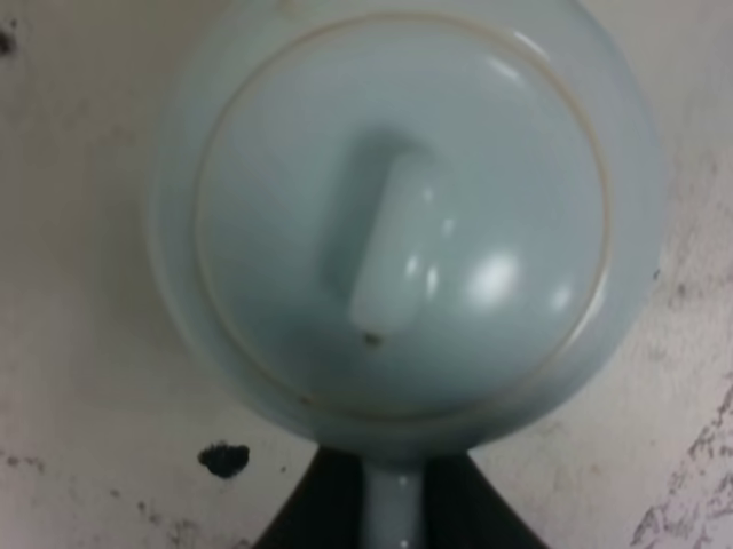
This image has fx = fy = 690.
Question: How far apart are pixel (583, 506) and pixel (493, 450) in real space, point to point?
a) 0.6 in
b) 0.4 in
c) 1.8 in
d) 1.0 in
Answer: d) 1.0 in

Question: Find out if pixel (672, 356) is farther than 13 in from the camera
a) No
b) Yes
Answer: a) No

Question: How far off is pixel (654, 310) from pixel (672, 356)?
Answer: 0.5 in.

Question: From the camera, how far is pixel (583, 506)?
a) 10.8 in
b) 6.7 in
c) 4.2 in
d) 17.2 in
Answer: b) 6.7 in

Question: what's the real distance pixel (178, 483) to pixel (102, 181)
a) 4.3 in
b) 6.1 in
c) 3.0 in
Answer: c) 3.0 in

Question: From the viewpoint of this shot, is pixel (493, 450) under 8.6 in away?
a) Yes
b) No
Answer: a) Yes

